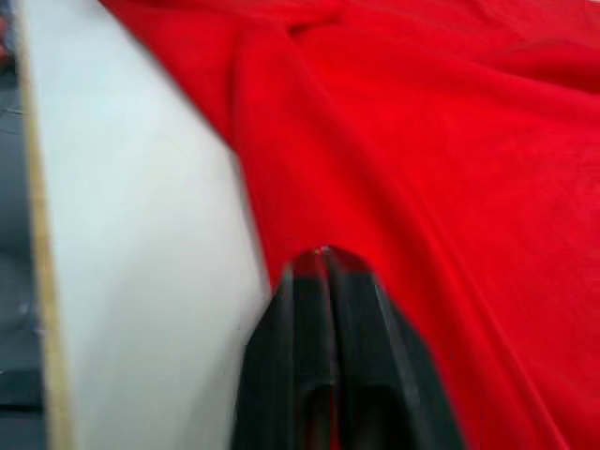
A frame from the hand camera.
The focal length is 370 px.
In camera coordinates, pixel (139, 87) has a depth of 0.170 m.
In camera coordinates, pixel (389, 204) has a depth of 0.131 m.
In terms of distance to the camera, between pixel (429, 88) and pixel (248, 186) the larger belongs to pixel (429, 88).
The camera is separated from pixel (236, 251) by 0.126 m.
